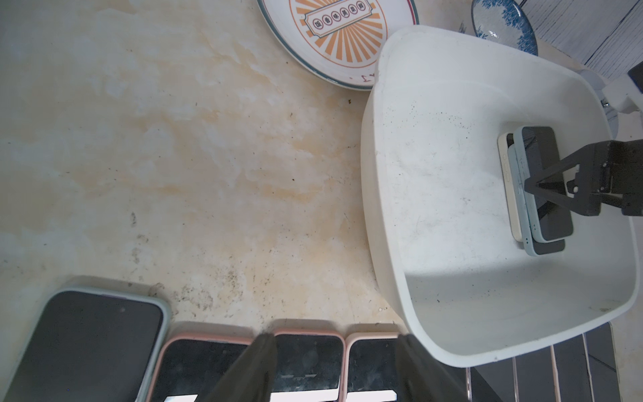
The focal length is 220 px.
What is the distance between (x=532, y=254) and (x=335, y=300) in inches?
10.75

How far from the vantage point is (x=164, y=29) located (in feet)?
0.663

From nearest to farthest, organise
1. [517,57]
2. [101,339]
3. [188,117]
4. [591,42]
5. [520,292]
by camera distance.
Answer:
[101,339]
[188,117]
[517,57]
[520,292]
[591,42]

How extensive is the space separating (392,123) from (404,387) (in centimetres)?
24.9

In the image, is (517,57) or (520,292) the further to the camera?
(520,292)

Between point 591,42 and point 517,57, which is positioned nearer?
point 517,57

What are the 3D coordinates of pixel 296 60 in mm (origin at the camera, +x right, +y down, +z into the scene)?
(-36, -155, 243)

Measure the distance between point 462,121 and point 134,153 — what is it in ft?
1.216

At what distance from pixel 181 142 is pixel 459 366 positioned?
0.906ft

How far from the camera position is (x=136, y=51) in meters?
0.192

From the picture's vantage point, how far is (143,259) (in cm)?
17.4

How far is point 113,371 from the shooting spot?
156 mm

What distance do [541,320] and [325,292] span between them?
22.8 centimetres

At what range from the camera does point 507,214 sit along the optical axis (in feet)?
1.032

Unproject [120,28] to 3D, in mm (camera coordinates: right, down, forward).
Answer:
(-177, -146, 191)

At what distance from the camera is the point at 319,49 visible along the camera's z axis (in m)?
0.247

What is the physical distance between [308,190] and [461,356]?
0.587 feet

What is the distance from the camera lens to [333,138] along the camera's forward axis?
0.803ft

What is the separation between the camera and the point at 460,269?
0.274 m

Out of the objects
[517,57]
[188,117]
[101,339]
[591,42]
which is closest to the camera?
[101,339]

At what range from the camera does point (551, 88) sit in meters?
0.285

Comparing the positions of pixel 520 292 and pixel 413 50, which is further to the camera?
pixel 520 292

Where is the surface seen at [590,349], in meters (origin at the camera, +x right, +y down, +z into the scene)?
(0.390, 0.189, 0.333)
